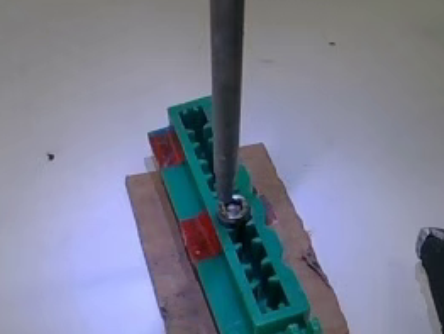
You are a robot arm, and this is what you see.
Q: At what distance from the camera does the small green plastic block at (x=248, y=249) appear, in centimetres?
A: 10.8 centimetres
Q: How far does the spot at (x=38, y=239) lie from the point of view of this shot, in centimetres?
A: 11.9 centimetres
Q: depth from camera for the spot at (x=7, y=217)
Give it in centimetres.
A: 12.2 centimetres
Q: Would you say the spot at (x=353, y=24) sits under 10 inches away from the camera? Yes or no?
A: yes
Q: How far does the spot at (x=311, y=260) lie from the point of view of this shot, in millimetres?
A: 115 millimetres
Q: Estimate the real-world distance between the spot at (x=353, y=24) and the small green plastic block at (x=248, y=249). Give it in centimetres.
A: 7.1 centimetres
